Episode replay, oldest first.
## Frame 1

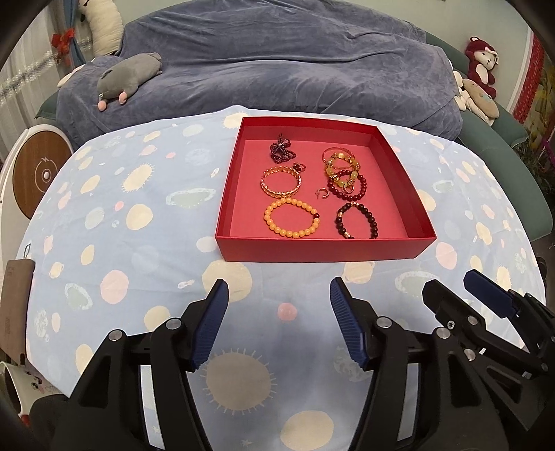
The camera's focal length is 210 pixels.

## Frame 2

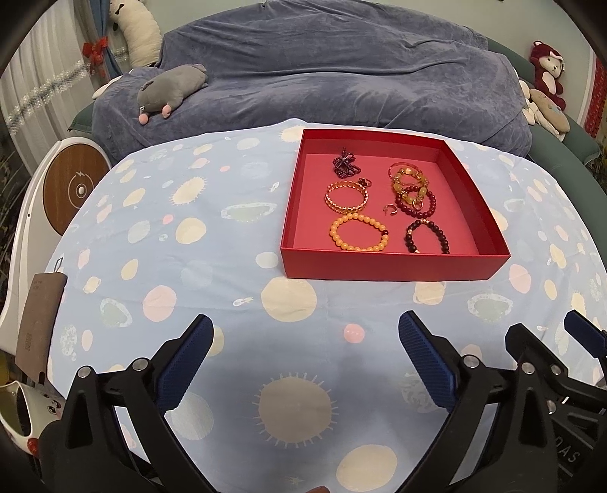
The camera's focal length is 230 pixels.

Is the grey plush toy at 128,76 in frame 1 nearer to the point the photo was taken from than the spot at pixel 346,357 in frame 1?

nope

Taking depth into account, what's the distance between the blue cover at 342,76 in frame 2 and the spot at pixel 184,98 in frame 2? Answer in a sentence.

It comes to 745 millimetres.

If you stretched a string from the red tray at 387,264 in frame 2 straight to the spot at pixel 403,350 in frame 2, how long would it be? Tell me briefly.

Roughly 83 millimetres in a straight line.

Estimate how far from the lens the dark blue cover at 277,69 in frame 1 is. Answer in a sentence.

The dark blue cover at 277,69 in frame 1 sits about 774 millimetres away.

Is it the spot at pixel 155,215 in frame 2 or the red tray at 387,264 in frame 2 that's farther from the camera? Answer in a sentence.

It's the spot at pixel 155,215 in frame 2.

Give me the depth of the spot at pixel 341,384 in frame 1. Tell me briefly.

157 millimetres from the camera.

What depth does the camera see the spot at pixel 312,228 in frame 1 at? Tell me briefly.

251 millimetres, roughly.

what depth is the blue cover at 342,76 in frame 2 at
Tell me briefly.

Approximately 860 millimetres.

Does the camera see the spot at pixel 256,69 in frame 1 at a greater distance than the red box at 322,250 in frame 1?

yep

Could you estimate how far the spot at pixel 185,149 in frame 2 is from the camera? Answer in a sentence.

I'd say 440 millimetres.

